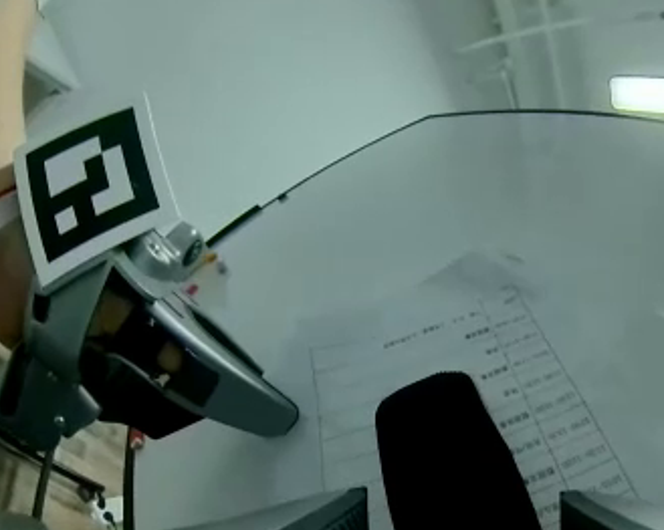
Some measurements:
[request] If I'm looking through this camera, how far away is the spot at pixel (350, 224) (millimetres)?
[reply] 442 millimetres
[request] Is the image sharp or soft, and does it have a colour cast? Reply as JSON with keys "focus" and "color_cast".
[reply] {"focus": "soft", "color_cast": "greenish"}
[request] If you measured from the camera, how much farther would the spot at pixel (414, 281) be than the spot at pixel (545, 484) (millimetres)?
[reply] 172 millimetres
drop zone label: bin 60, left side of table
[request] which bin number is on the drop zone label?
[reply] The drop zone label says bin 60.
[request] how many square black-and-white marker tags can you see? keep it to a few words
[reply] Just one
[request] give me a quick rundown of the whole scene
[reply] A wide-angle view looks across a white surface with a printed table on paper lying on it. On the left is a grey gripper-like device with a black-and-white square marker on top, and dark jaw parts poke in from the bottom edge. A lit ceiling light shows at the upper right.
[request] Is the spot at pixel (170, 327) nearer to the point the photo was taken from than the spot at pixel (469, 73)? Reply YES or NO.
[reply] YES
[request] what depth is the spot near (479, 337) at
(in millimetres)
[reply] 171 millimetres
